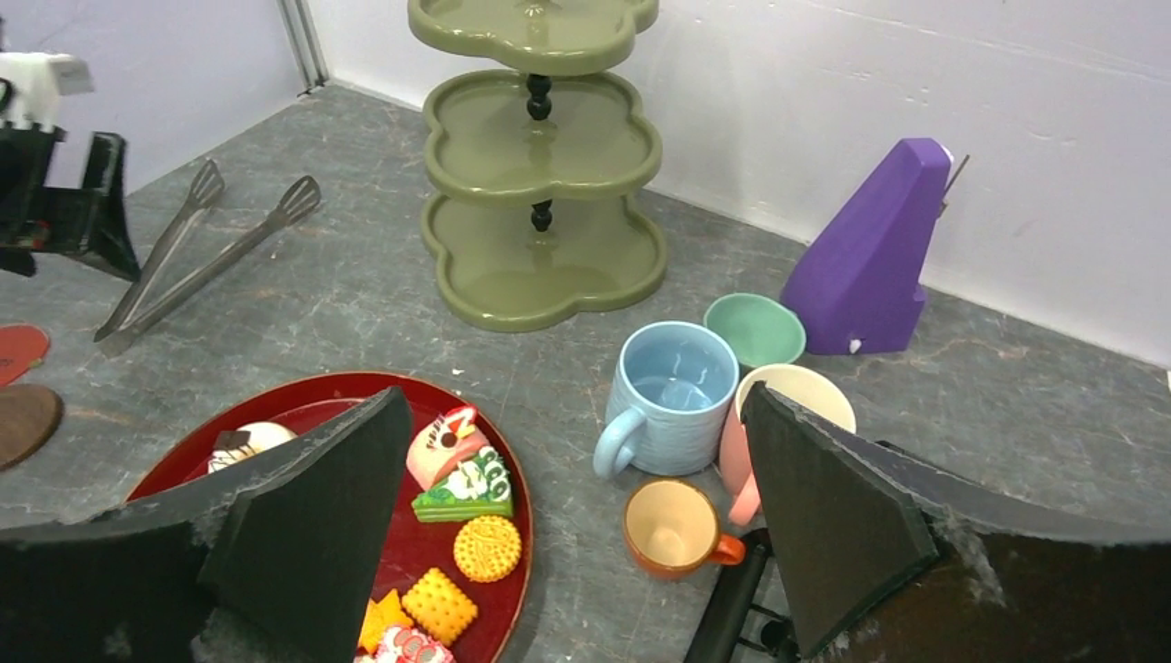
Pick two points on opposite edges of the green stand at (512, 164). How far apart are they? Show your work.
Real size ≈ 20.3 cm
Edge pixels: (427, 167), (660, 159)
Size in pixels = √((660 - 427)² + (167 - 159)²) = 233 px
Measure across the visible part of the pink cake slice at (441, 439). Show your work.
Real size ≈ 3.6 cm
Edge pixels: (430, 424), (459, 463)
Size in pixels = √((459 - 430)² + (463 - 424)²) = 49 px
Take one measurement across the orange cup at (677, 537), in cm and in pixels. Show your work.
Real size ≈ 6.3 cm
Edge pixels: (640, 489), (699, 565)
Size in pixels = √((699 - 640)² + (565 - 489)²) = 96 px
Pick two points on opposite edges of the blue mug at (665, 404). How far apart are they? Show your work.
Real size ≈ 8.6 cm
Edge pixels: (611, 391), (724, 420)
Size in pixels = √((724 - 611)² + (420 - 391)²) = 117 px
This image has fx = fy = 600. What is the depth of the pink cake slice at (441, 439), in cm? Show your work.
Distance = focal length · real size / size in pixels = 600 · 3.6 / 49 = 44.1 cm
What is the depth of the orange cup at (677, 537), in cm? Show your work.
Distance = focal length · real size / size in pixels = 600 · 6.3 / 96 = 39.4 cm
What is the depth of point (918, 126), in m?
0.574
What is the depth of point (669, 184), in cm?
74.4
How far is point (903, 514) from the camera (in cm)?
7.6
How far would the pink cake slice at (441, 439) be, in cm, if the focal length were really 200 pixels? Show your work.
Distance = focal length · real size / size in pixels = 200 · 3.6 / 49 = 14.7 cm
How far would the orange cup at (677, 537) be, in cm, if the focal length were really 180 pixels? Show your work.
Distance = focal length · real size / size in pixels = 180 · 6.3 / 96 = 11.8 cm
